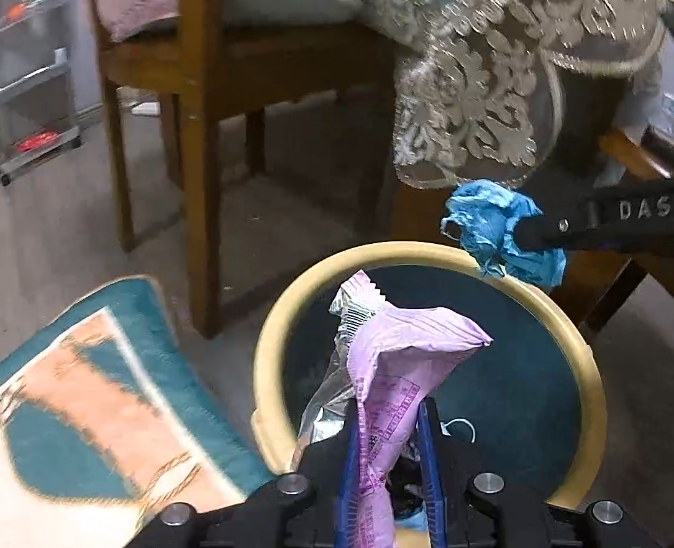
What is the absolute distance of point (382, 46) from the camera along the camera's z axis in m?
0.448

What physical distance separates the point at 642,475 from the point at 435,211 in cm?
56.9

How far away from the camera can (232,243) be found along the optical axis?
0.739 m

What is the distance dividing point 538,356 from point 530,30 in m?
0.282

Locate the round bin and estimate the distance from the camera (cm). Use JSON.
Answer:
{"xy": [274, 336], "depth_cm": 25.4}

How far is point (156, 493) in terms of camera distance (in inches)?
7.64

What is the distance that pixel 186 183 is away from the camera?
42.4 cm

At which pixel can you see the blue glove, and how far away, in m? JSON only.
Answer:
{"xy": [497, 237], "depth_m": 0.190}

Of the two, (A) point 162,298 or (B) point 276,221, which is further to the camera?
(B) point 276,221

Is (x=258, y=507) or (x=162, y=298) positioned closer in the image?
(x=258, y=507)

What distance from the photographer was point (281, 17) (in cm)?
35.2

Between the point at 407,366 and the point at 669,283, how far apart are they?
27.6cm

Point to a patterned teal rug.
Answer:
(56, 411)

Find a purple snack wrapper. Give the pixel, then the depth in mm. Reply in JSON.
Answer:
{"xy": [392, 386], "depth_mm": 117}

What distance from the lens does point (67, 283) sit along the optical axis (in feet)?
2.076

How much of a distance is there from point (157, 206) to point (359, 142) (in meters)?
0.620

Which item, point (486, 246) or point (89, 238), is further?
point (89, 238)

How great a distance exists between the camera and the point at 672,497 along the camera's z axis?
381 mm

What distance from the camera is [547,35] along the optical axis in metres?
0.225

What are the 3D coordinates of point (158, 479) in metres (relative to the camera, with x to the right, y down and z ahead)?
(-0.120, 0.125, 0.201)

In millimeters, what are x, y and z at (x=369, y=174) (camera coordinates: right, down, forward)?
(58, -191, 718)
